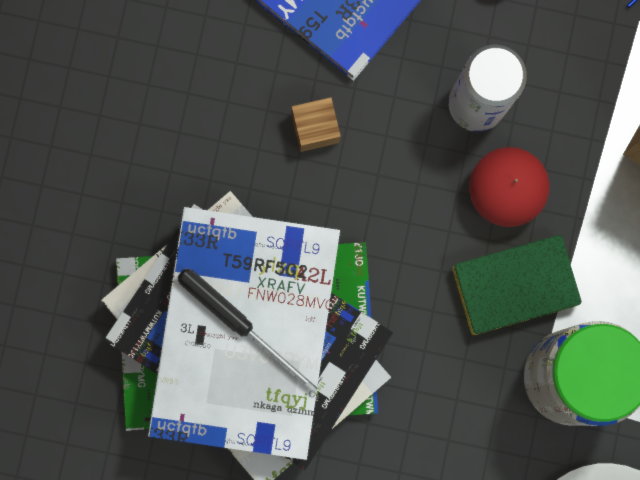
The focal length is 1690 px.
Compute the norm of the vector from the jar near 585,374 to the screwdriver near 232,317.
Roughly 0.30 m.
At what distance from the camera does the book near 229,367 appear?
Around 1.44 m.
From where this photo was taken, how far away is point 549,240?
It's roughly 1.52 m from the lens.
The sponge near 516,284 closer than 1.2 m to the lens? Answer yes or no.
No
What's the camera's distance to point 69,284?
About 1.53 m from the camera.
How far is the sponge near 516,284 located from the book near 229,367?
0.27 m or so.
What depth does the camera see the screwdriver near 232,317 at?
1.43 m from the camera.
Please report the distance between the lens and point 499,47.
1.43 m.
